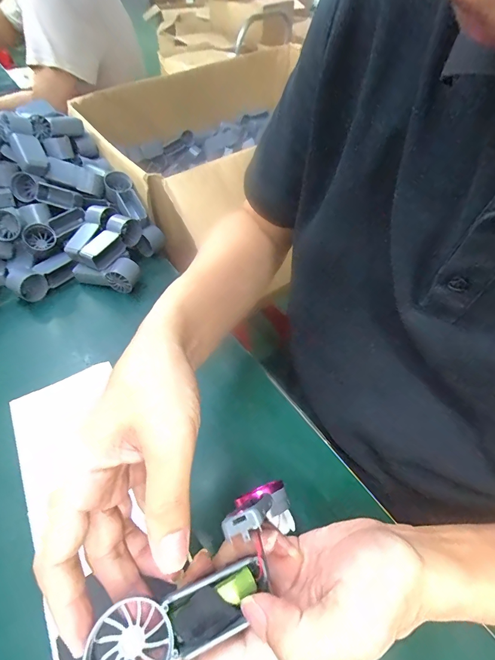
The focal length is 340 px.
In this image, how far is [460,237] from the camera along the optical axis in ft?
0.651

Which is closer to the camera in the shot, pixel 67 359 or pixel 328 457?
pixel 328 457

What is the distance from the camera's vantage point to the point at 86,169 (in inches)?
21.53

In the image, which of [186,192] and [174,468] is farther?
[186,192]

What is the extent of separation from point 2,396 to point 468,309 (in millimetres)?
447

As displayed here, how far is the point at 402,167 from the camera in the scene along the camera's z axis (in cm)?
21.8

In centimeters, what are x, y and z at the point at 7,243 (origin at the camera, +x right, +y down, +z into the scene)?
(-33.8, -12.2, 48.4)

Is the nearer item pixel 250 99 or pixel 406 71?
pixel 406 71

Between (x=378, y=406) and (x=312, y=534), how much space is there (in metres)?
0.127

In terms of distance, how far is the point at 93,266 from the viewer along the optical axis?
0.473 metres

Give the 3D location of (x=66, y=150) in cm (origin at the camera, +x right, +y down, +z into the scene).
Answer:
(-29.5, -29.2, 56.2)

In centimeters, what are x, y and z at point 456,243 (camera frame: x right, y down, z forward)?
(12.3, -5.1, 20.2)

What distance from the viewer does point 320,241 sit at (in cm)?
29.7

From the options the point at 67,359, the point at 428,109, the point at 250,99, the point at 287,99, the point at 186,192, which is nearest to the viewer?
the point at 428,109

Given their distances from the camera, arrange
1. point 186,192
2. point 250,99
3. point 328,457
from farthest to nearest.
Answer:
point 250,99
point 186,192
point 328,457

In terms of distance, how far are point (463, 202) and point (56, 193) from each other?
53.2 cm

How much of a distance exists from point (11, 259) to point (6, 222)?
0.051 m

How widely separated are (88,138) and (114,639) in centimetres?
69.9

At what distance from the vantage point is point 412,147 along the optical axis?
0.679 feet

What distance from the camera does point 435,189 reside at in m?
0.203

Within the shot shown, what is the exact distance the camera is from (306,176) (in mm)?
272

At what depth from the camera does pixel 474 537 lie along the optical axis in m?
0.219

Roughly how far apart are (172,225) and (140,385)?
0.416 meters
